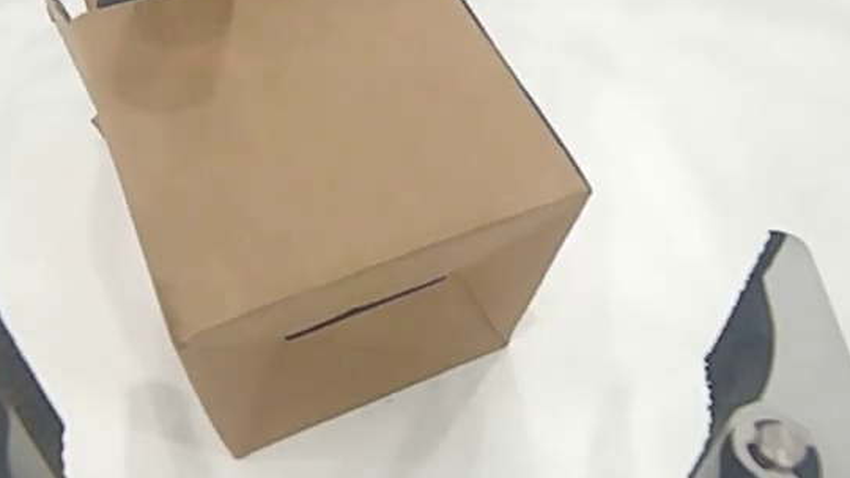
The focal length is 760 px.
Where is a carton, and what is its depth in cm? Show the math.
Pixel: (334, 145)
Edge pixels: (134, 225), (509, 69)
Apparent span = √((509 - 134)² + (225 - 69)²) = 406 px
Actual span ≈ 8.3 cm
Distance = focal length · actual span / apparent span = 760 · 8.3 / 406 = 15.5 cm
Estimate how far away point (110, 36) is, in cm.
16.1
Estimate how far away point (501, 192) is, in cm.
14.5
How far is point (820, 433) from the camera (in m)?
0.087
